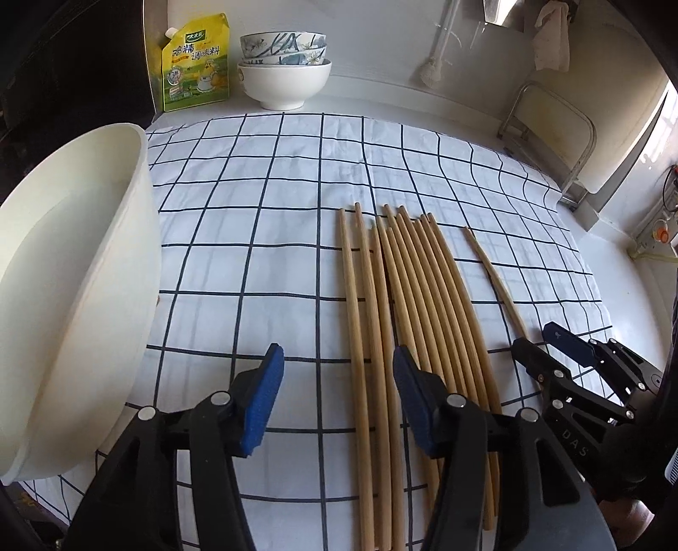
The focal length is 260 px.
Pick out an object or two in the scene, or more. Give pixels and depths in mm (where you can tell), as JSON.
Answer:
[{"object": "pouch", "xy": [195, 64]}, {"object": "basin", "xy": [85, 276]}, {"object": "cloth", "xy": [276, 191], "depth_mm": 203}]

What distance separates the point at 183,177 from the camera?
20.4 cm

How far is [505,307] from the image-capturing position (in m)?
0.17

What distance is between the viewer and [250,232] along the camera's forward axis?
0.18 meters

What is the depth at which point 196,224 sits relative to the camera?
0.576ft

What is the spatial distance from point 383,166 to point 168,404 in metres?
0.27

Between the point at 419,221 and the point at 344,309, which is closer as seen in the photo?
the point at 344,309

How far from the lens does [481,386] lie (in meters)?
0.13

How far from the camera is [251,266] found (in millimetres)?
162

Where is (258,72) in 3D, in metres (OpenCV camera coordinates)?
(-0.099, -0.262, 0.230)

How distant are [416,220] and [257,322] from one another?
0.15 meters

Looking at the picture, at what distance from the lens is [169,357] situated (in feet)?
0.40

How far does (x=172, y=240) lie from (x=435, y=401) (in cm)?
19.5

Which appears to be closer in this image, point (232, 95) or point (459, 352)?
point (459, 352)

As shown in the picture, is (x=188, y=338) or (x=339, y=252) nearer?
(x=188, y=338)

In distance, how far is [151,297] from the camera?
0.387 feet

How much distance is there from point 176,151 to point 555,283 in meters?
0.43

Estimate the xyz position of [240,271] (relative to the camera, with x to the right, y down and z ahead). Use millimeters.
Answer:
(-63, -8, 159)
